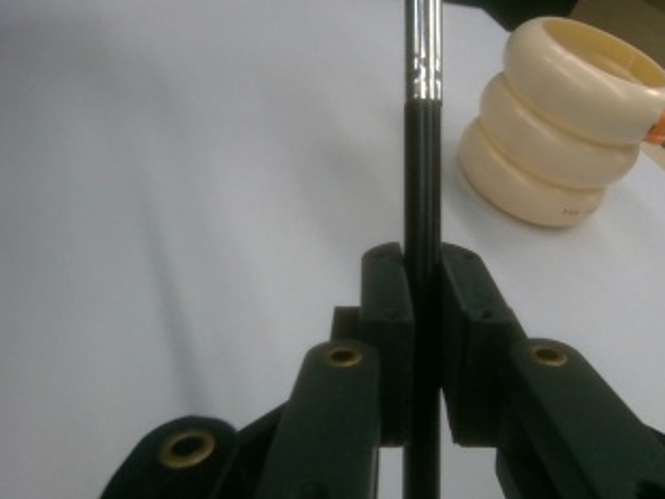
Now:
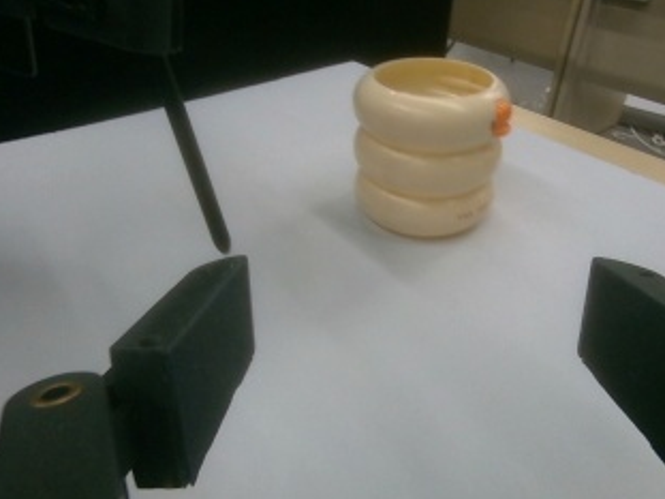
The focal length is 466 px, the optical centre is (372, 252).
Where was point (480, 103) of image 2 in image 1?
[645, 99]
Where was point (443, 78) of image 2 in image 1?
[599, 57]
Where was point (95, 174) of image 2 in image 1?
[193, 21]
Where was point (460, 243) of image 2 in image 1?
[549, 237]
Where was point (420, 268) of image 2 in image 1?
[503, 247]
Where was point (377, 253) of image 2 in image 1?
[463, 215]
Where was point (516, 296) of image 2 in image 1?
[593, 314]
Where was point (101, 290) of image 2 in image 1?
[173, 142]
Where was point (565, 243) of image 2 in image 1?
[654, 279]
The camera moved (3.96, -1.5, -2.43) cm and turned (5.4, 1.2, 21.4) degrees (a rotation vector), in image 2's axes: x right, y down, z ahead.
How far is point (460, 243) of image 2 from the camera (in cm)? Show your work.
In image 1: (549, 237)
Lens distortion: small
Corrected for the turn = (549, 237) rotated by (-5.4, -1.2, -21.4) degrees = (528, 219)
Shift in x = 528 - 460 = 68 px
Pixels from centre = 528 - 372 = 156 px
Depth = (focal length × move right - pixels from centre × move ahead) / shift = (466 × 3.96 - 156 × (-2.43)) / 68 = (1845.36 - (-379.08)) / 68 = 2224.44 / 68 = 32.7 cm
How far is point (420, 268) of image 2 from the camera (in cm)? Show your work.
In image 1: (503, 247)
Lens distortion: small
Corrected for the turn = (503, 247) rotated by (-5.4, -1.2, -21.4) degrees = (490, 244)
Shift in x = 490 - 420 = 70 px
Pixels from centre = 490 - 372 = 118 px
Depth = (focal length × move right - pixels from centre × move ahead) / shift = (466 × 3.96 - 118 × (-2.43)) / 70 = (1845.36 - (-286.74)) / 70 = 2132.1 / 70 = 30.5 cm
